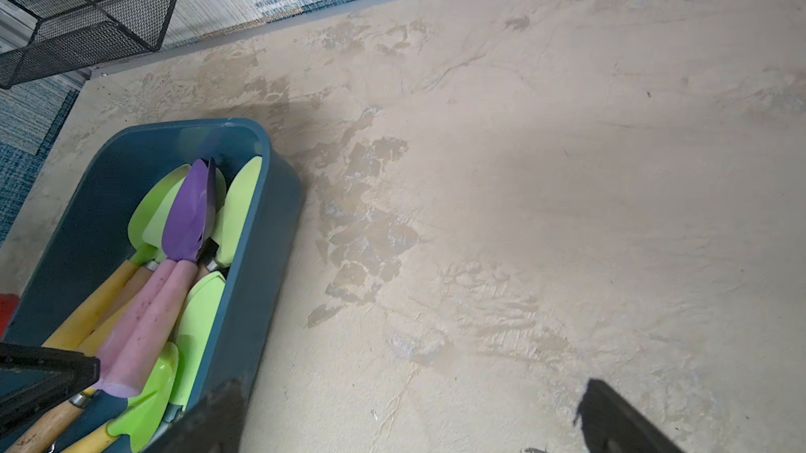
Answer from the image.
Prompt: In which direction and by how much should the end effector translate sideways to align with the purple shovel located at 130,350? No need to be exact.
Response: left 0.21m

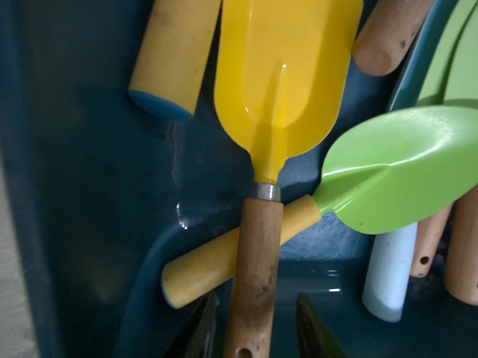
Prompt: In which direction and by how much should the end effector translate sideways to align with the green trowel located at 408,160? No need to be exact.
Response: right 0.09m

